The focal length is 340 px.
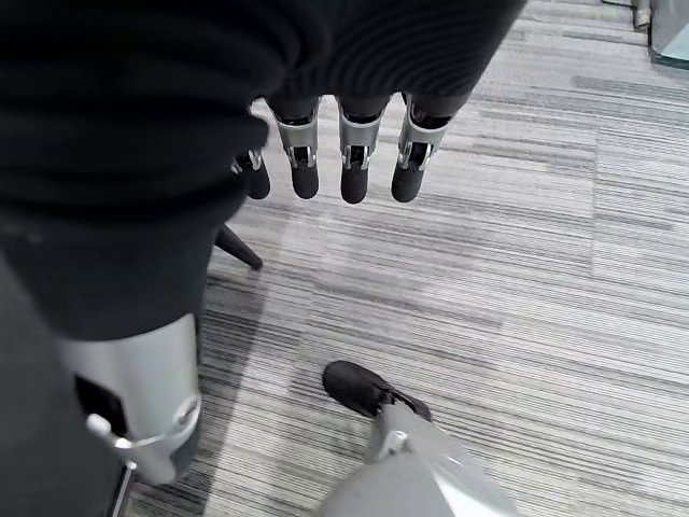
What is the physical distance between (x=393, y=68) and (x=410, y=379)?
536 mm

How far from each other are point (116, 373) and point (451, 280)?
576 millimetres

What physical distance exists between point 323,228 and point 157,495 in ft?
1.764

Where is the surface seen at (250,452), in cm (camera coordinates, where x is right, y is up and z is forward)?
(-12.8, -29.6, 56.4)

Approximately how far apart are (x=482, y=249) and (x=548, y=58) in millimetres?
429

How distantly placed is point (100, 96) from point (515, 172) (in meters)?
0.704

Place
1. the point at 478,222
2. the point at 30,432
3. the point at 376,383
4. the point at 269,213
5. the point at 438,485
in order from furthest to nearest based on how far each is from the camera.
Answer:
1. the point at 269,213
2. the point at 478,222
3. the point at 376,383
4. the point at 30,432
5. the point at 438,485

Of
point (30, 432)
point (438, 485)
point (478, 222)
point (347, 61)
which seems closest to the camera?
point (347, 61)

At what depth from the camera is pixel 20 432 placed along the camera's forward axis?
231 millimetres

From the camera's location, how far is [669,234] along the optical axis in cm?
55.5

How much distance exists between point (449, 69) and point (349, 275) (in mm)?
541

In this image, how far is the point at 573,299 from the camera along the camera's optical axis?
549 mm

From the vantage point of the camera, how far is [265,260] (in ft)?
2.131

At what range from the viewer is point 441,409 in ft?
1.748

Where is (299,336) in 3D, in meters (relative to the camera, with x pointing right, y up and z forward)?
(-0.050, -0.111, 0.602)

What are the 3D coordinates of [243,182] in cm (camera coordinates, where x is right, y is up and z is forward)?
(-1.8, 2.0, 7.3)

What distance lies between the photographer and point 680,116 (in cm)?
60.5

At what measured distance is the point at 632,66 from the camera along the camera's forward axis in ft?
2.116

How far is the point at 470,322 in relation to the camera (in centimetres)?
56.1

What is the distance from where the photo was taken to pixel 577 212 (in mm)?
585

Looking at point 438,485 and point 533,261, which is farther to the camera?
point 533,261

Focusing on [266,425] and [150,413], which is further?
[266,425]

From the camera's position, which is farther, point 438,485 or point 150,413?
point 438,485
